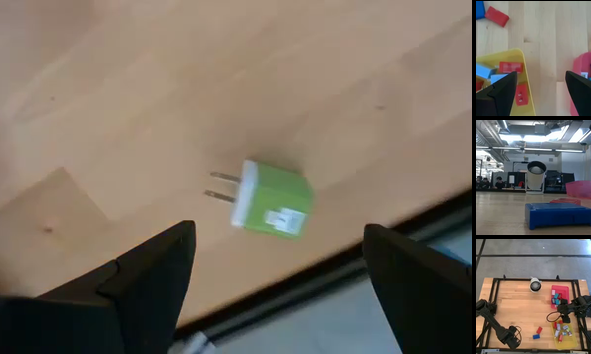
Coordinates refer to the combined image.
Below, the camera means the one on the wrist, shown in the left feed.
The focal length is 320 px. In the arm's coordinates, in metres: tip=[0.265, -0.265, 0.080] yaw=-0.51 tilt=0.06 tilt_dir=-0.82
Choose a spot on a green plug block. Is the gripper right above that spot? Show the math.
Green plug block: pixel (269, 201)
Going straight down, the gripper lands at: (260, 169)
Gap right in the image ≈ 0.004 m
Gap up in the image ≈ -0.013 m
Image right, in the arm's axes = (cos(yaw), sin(yaw)) = (cos(-0.51), sin(-0.51)) = (0.873, -0.488)
Image up, in the arm's axes = (-sin(yaw), cos(yaw)) = (0.488, 0.873)
Move = gap right × image right + gap up × image up = 0.004 × (0.873, -0.488) + (-0.013) × (0.488, 0.873) = (-0.003, -0.013) m
New position = tip + move = (0.265, -0.265) + (-0.003, -0.013) = (0.262, -0.278) m
Length of the move = √((-0.003)² + (-0.013)²) = 0.013 m
Lined up (within 0.02 m)? 0.013 < 0.02, so yes
